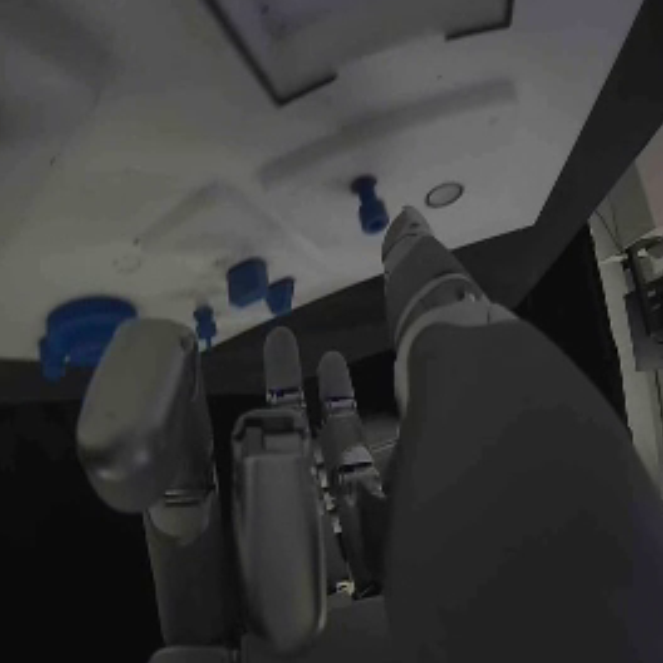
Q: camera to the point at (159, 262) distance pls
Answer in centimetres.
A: Somewhere near 17.9 centimetres.
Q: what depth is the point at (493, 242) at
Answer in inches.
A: That's 11.2 inches.
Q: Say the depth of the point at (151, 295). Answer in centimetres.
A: Estimated at 20.7 centimetres.
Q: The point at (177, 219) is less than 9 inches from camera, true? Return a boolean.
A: true
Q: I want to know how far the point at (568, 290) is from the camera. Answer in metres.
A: About 1.088 metres from the camera.
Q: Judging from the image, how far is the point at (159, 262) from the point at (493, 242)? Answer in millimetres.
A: Around 264 millimetres, point to point.
